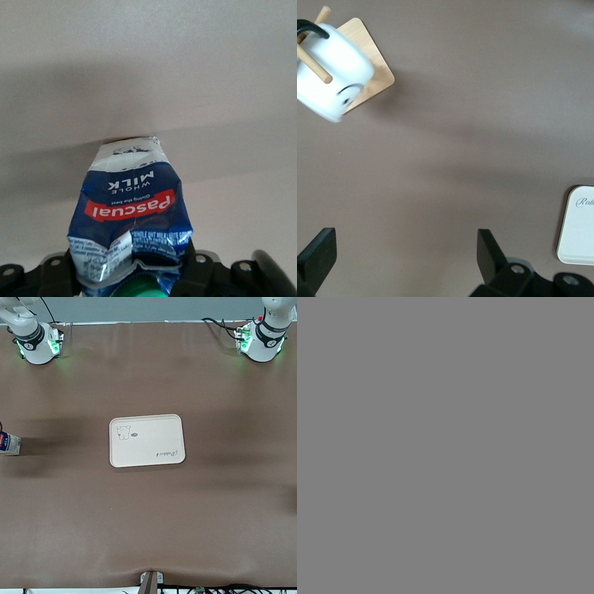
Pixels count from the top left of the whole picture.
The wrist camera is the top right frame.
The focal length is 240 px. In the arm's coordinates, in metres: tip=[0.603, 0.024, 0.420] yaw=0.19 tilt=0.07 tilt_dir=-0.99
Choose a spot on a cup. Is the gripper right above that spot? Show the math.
Cup: pixel (346, 62)
Where the gripper would land: (413, 150)
Gap right in the image ≈ -0.070 m
Gap up in the image ≈ 0.146 m
Image right, in the arm's axes = (cos(yaw), sin(yaw)) = (cos(0.19), sin(0.19)) = (0.982, 0.189)
Image up, in the arm's axes = (-sin(yaw), cos(yaw)) = (-0.189, 0.982)
Move = gap right × image right + gap up × image up = -0.070 × (0.982, 0.189) + 0.146 × (-0.189, 0.982) = (-0.096, 0.130) m
New position = tip + move = (0.603, 0.024) + (-0.096, 0.130) = (0.507, 0.154) m
Distance to move = √((-0.096)² + 0.130²) = 0.162 m
Lined up (within 0.02 m)? 0.162 ≥ 0.02, so no
